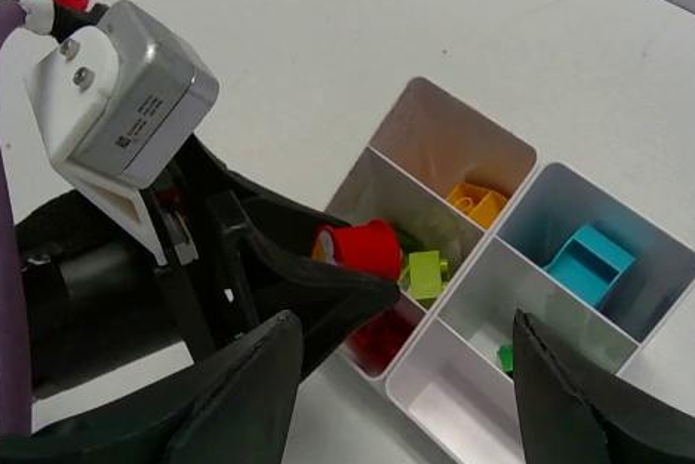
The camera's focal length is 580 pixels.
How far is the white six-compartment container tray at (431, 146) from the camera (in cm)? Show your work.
True size: about 17.9 cm
Edge pixels: (396, 405), (563, 164)
Size in the image = sqrt((563 - 396)^2 + (405 - 164)^2) = 293 px
Distance = focal length * true size / size in the image = 580 * 17.9 / 293 = 35.4 cm
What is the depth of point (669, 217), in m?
0.43
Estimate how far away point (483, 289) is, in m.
0.36
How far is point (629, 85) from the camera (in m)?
0.49
